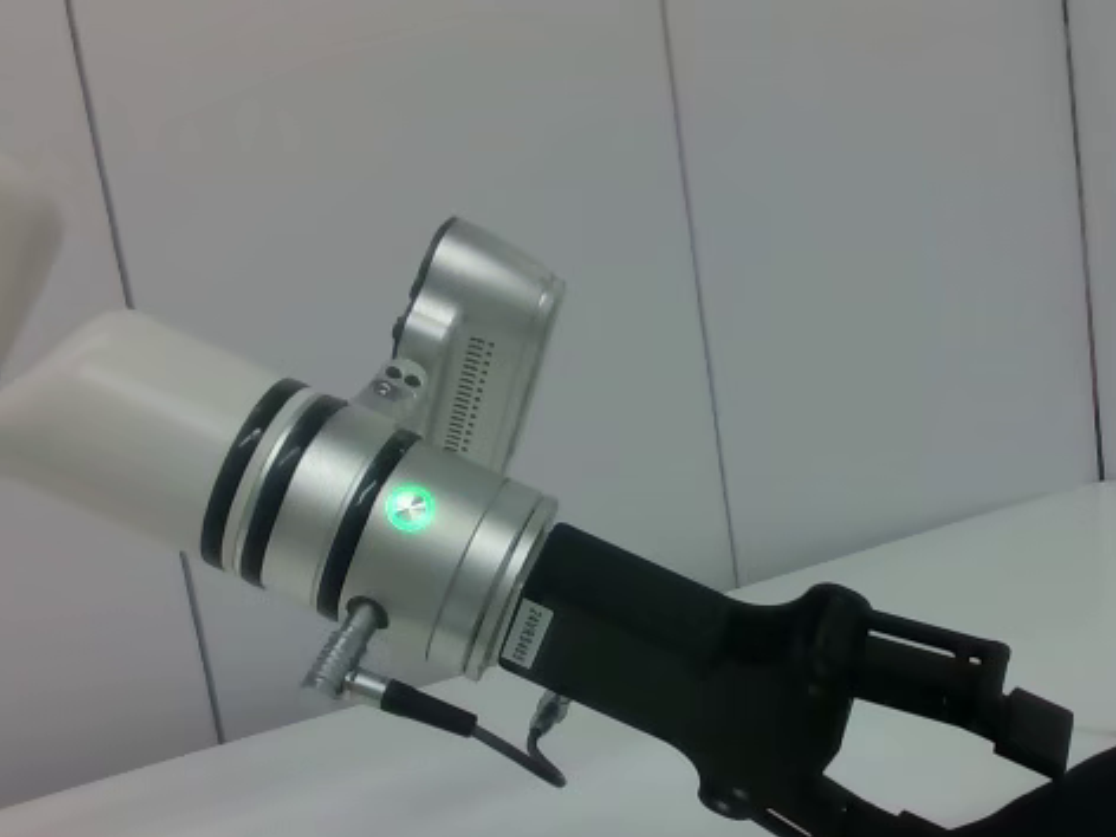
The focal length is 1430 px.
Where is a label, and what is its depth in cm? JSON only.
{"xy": [533, 620], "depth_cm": 42.0}
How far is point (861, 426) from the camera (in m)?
1.118
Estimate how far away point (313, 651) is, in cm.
87.0
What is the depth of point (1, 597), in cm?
76.7
